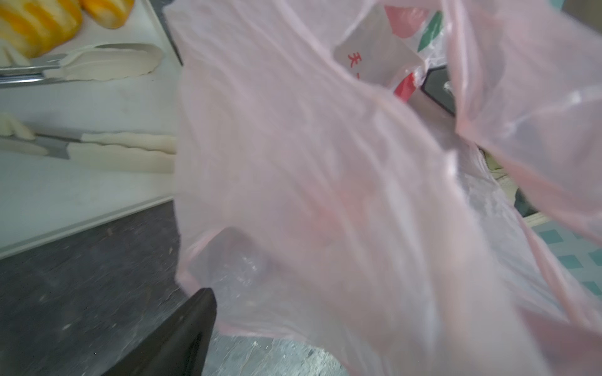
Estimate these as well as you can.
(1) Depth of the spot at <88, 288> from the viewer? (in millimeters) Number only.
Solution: 174
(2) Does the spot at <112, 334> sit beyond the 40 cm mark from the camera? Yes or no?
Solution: no
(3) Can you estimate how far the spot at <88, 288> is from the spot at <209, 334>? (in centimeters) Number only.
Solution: 16.1
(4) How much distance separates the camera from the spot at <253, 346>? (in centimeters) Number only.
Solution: 21.1
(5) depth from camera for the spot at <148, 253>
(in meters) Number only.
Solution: 0.202
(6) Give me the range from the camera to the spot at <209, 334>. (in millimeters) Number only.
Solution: 92
